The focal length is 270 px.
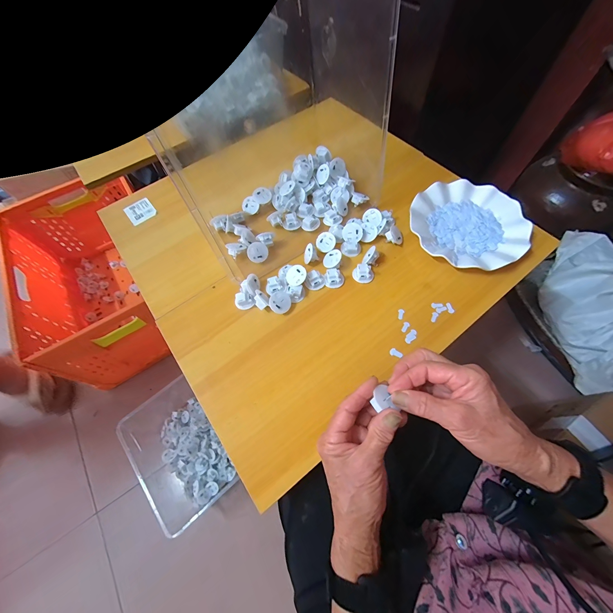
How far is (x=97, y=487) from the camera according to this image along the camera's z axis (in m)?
0.772

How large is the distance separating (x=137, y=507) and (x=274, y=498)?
784mm

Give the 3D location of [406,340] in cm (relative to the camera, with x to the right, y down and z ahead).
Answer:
(14.1, 4.8, 37.5)

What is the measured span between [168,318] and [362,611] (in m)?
0.392

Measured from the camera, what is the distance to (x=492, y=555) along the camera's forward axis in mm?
284

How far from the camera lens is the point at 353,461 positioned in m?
0.255

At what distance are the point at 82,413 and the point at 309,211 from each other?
0.953 meters

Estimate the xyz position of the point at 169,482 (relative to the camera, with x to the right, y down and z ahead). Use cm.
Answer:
(-35.5, 45.6, 68.8)

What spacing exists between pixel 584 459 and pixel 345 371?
0.234 metres

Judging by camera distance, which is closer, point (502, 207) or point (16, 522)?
point (502, 207)

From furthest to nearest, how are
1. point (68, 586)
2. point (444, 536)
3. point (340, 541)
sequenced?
point (68, 586) → point (444, 536) → point (340, 541)

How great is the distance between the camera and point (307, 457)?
1.056ft

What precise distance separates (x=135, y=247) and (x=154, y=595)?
92.1cm

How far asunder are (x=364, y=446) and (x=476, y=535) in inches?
7.00

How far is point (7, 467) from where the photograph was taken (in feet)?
2.706

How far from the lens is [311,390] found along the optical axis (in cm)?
35.0

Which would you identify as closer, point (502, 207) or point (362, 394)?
point (362, 394)

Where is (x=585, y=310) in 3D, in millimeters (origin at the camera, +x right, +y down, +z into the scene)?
(734, 11, 699)

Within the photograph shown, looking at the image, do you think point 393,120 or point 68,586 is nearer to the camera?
point 393,120

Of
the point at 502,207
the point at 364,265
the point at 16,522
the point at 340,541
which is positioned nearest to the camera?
the point at 340,541

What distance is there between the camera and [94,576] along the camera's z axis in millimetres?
1009

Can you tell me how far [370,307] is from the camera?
40.3 cm

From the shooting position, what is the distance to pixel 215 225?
0.463 m
